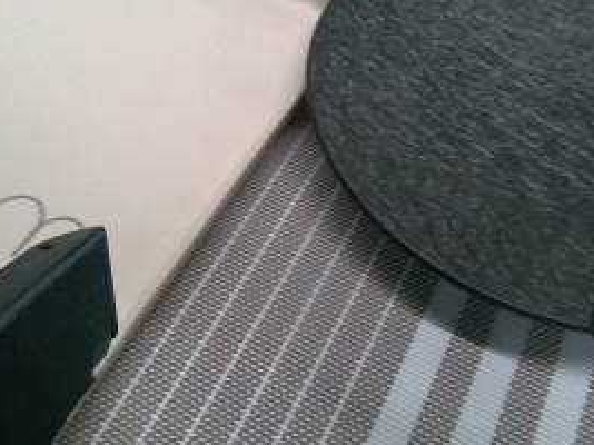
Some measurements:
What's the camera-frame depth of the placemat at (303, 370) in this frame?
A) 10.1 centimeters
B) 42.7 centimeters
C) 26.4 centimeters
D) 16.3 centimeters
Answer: D) 16.3 centimeters
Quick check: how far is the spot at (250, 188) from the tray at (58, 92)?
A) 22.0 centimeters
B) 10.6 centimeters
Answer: B) 10.6 centimeters
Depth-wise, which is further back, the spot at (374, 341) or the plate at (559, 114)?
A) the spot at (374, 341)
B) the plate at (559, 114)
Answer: B) the plate at (559, 114)
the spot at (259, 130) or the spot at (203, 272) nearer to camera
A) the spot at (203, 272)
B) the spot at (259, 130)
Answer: A) the spot at (203, 272)
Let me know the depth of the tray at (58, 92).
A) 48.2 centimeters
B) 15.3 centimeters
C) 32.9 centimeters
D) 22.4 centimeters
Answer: D) 22.4 centimeters
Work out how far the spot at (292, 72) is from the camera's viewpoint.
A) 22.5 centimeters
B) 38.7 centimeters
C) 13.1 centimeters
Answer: A) 22.5 centimeters
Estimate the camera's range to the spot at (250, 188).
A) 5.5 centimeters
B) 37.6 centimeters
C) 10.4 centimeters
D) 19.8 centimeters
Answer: D) 19.8 centimeters
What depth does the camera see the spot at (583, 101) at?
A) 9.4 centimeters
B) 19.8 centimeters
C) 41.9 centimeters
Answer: B) 19.8 centimeters
